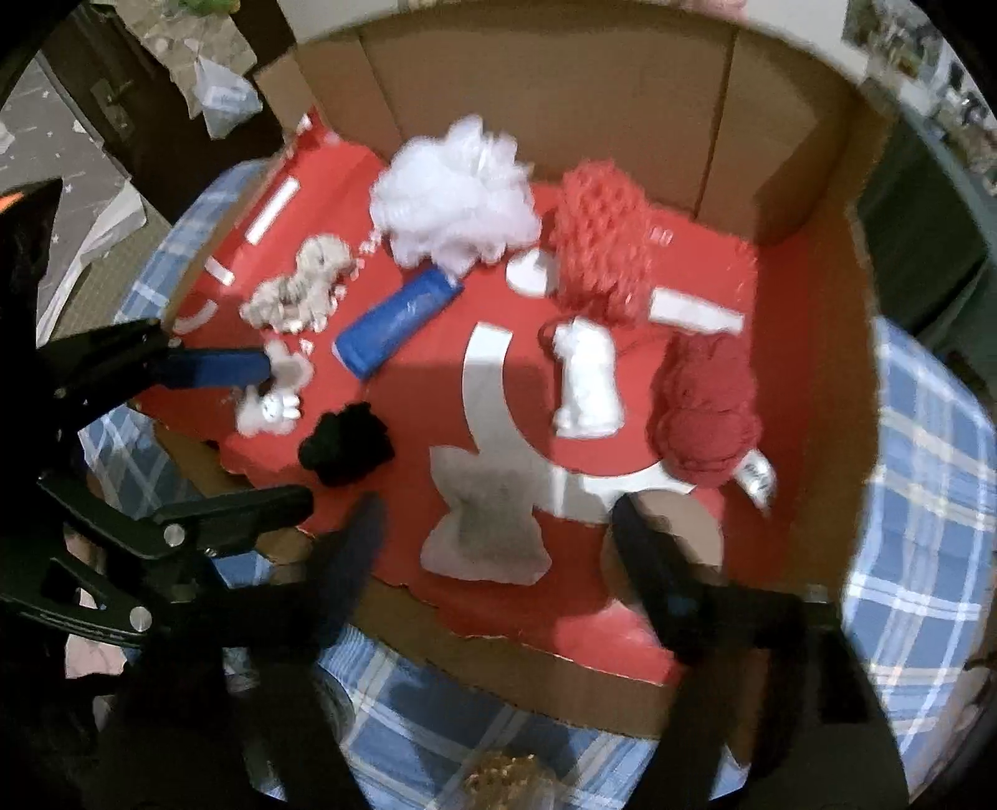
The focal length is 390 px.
Prompt: Horizontally in the image, is the blue roll at (379,333) on the left or the right of the shallow cardboard box at (739,130)?
Response: Left

Prompt: If the robot picked up the blue roll at (379,333) and carried it over to the shallow cardboard box at (739,130), would it move up or down in the image?
Response: Up

